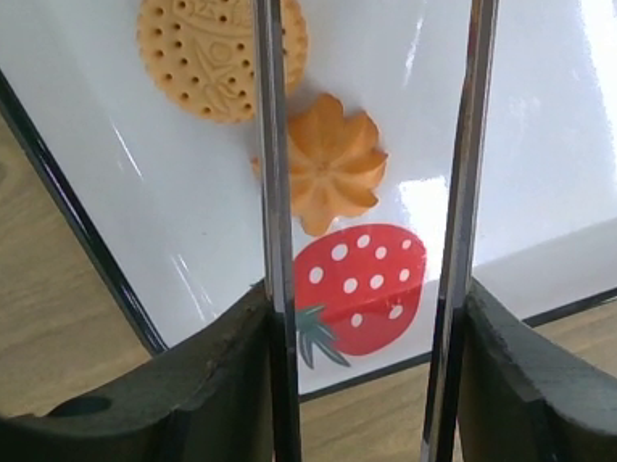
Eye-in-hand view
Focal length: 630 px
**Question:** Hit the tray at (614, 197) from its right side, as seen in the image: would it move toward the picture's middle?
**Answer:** yes

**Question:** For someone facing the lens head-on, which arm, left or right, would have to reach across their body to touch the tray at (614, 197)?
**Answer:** right

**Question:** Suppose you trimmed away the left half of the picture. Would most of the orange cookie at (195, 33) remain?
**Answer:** no

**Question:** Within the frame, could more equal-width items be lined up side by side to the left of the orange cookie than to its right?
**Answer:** no

